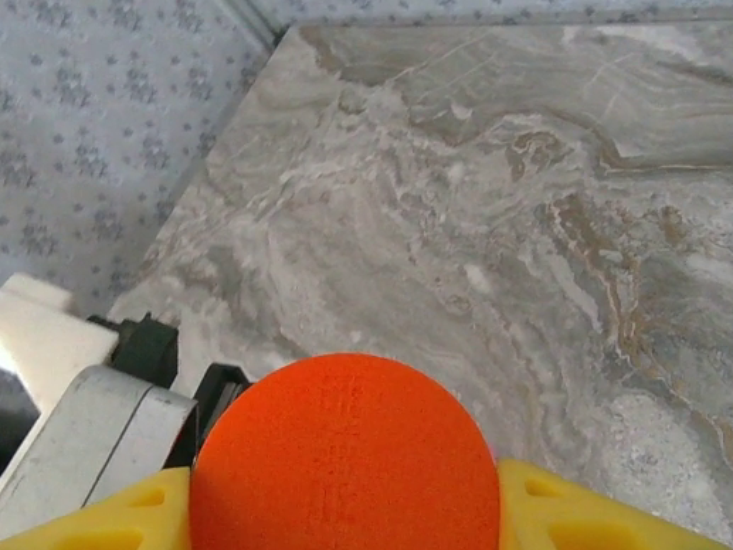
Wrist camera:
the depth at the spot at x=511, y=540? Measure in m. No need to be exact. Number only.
0.07
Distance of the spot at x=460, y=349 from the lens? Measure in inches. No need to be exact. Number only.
17
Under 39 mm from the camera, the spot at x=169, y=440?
no
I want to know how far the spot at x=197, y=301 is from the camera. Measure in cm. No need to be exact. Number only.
60
